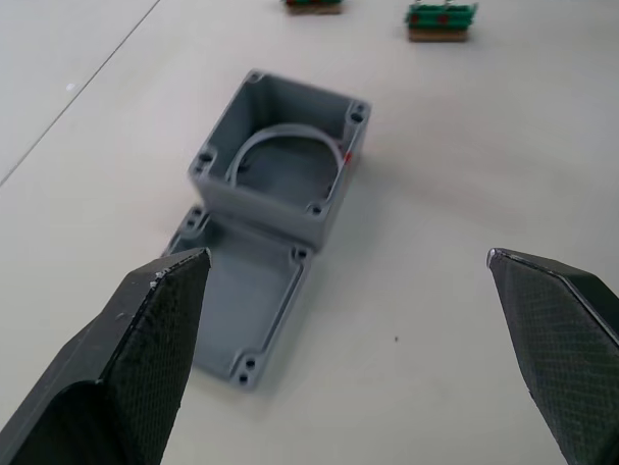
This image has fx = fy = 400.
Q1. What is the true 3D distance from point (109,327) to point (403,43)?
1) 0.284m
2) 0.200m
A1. 1

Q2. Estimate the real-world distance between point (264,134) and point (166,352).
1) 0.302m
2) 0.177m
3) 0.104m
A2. 2

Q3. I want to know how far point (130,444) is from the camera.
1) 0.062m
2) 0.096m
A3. 1

